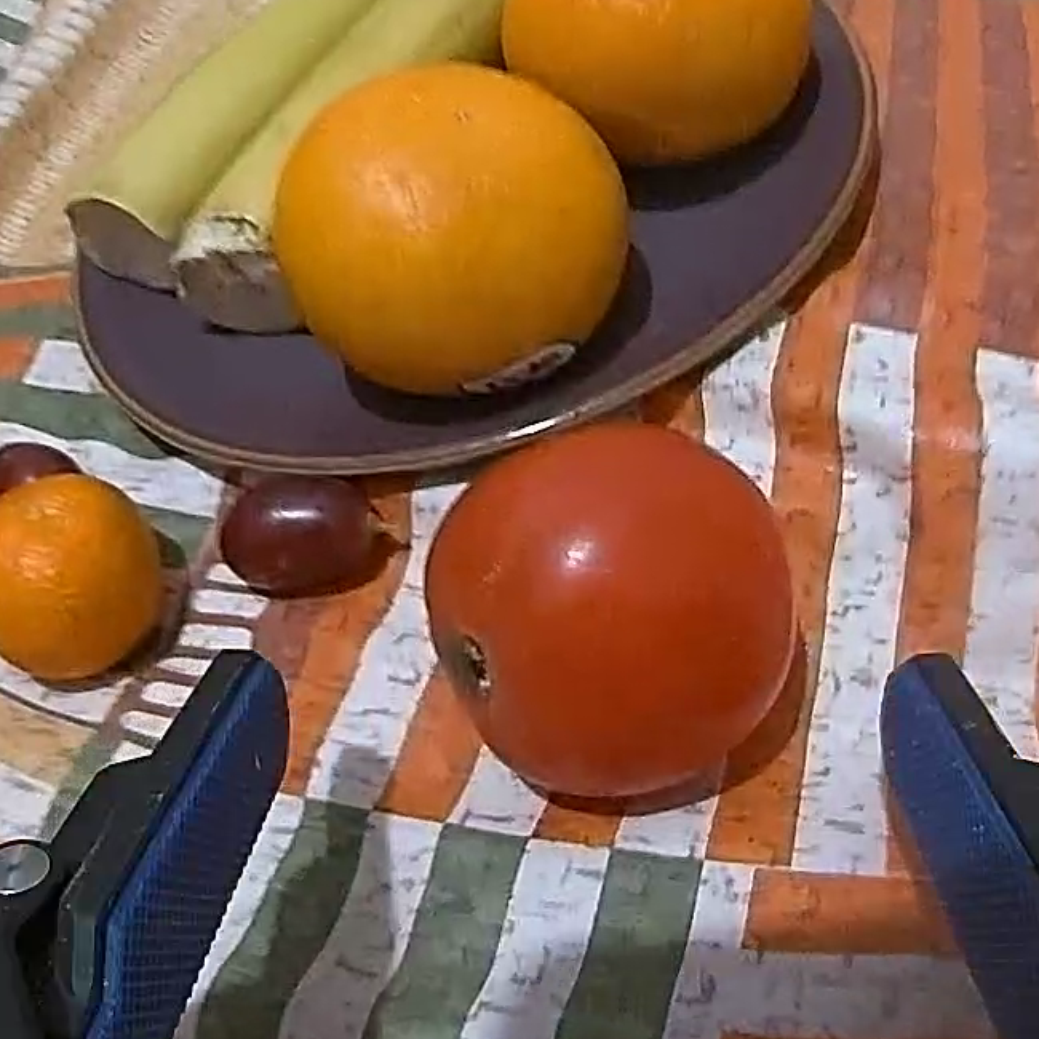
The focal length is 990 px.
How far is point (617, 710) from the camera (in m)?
0.113
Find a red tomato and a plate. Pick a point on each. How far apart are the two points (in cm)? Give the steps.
Red tomato: at (611, 589), depth ≈ 11.3 cm
Plate: at (728, 234), depth ≈ 18.9 cm
Gap across the image ≈ 6.2 cm
Depth gap = 18.9 - 11.3 = 7.6 cm
Straight-line distance = √(gap across the image² + depth gap²) = √(6.2² + 7.6²) = 9.8 cm
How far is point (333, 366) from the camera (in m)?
0.201
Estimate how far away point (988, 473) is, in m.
0.147
